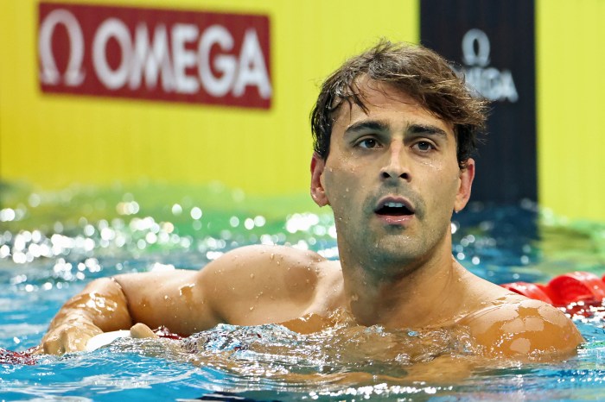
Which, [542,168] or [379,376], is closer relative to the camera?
[379,376]

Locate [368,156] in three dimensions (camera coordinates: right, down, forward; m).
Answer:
(0.16, -0.11, 4.85)

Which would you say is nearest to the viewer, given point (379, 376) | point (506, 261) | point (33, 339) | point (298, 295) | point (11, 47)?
point (379, 376)

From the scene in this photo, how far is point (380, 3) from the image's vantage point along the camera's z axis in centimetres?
1430

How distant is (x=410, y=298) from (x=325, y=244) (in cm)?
586

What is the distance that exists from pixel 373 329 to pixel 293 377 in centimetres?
46

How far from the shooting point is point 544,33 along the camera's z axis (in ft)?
48.3

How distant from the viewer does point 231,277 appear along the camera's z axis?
5879 millimetres

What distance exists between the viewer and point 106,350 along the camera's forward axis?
200 inches

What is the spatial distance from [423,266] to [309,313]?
64cm

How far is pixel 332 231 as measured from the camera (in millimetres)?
11734

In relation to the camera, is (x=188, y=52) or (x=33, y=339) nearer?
(x=33, y=339)

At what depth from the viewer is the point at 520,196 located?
14523mm

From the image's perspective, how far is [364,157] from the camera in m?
4.86

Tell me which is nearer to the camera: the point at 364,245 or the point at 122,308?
the point at 364,245

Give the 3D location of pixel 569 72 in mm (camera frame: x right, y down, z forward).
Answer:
(2022, -973, 14805)

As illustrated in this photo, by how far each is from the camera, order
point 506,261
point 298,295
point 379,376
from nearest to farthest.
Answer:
point 379,376 < point 298,295 < point 506,261

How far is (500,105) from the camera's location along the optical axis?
14.4 metres

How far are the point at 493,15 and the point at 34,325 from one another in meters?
7.60

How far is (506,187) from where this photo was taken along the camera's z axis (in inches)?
569

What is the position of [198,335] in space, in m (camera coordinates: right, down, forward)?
(-0.29, 0.37, 5.41)

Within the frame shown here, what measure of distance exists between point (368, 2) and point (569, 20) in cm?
165

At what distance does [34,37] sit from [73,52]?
0.29 m
